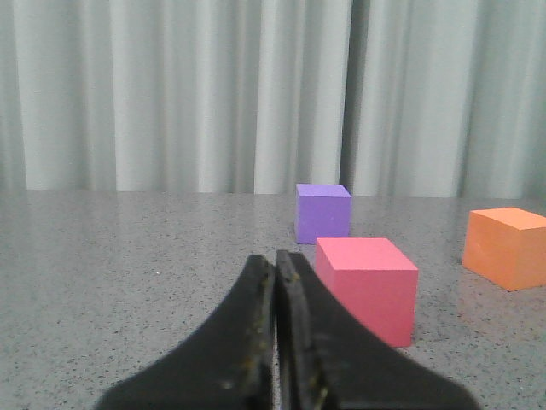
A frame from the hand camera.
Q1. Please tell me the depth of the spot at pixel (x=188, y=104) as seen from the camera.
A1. 70.1 centimetres.

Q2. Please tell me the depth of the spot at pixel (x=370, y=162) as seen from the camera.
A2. 73.0 centimetres.

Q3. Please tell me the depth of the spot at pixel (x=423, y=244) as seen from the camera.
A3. 51.0 centimetres.

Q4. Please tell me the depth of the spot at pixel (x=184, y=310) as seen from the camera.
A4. 34.3 centimetres.

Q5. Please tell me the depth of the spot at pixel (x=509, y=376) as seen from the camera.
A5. 27.7 centimetres.

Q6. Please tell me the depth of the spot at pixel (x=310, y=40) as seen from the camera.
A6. 69.6 centimetres.

